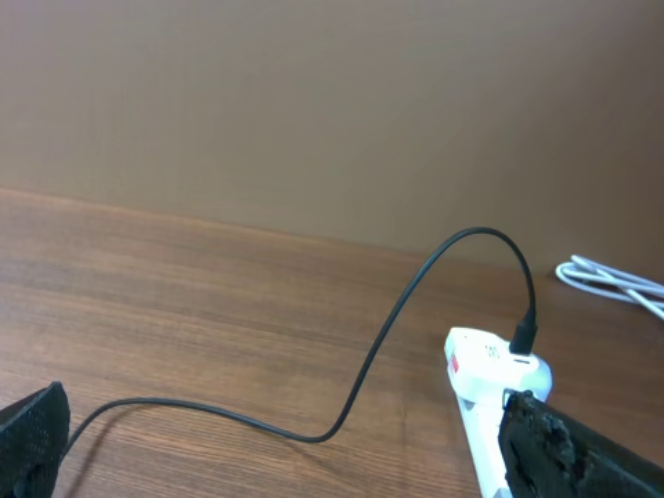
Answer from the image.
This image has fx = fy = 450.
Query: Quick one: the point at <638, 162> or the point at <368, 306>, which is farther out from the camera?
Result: The point at <638, 162>
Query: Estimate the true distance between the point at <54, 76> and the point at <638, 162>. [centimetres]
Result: 73.7 centimetres
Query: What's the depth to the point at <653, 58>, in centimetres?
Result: 52.7 centimetres
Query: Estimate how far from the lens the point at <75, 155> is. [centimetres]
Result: 58.8 centimetres
